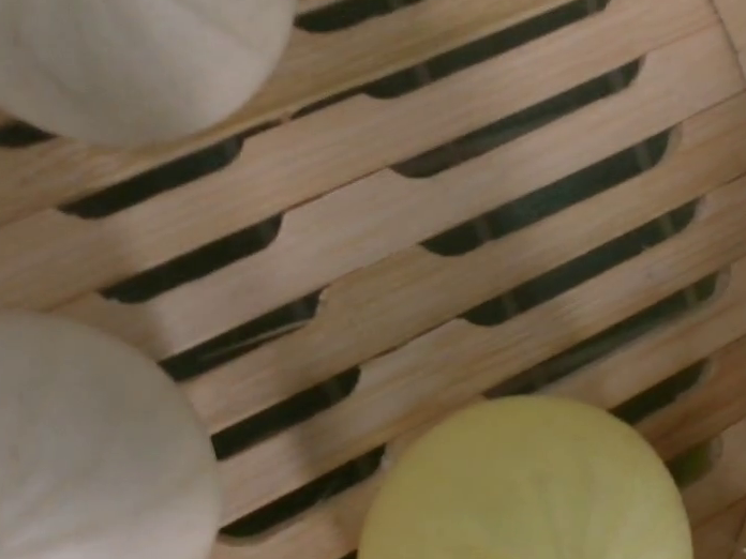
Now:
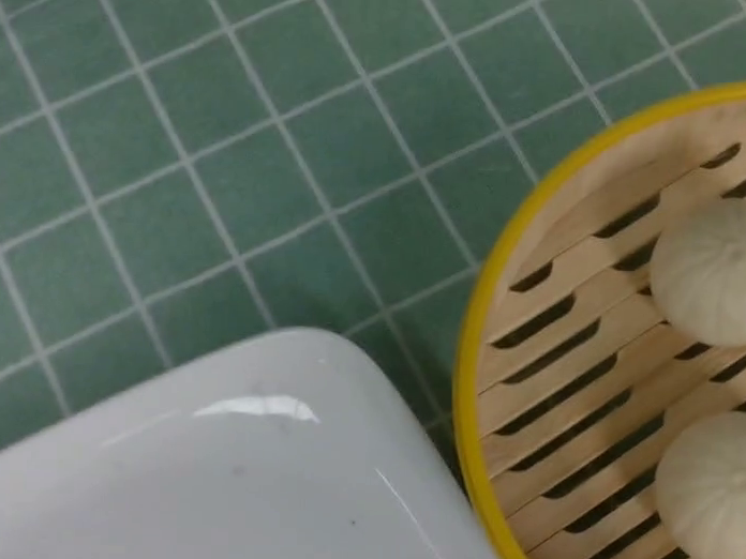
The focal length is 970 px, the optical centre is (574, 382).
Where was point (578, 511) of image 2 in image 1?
out of view
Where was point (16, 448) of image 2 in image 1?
out of view
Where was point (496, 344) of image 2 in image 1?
out of view
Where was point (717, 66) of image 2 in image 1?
out of view
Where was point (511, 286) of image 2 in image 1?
out of view
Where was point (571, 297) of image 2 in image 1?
out of view
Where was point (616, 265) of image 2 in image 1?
out of view
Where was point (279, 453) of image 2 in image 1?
out of view
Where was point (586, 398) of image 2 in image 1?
out of view
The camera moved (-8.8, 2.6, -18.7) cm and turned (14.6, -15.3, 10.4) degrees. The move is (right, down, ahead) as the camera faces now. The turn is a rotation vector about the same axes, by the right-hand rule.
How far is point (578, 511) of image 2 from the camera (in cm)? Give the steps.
Match in image 1: out of view, so can't triangulate
Estimated depth ~ 33.9 cm
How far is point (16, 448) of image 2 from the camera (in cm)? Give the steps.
Match in image 1: out of view, so can't triangulate
Estimated depth ~ 35.0 cm
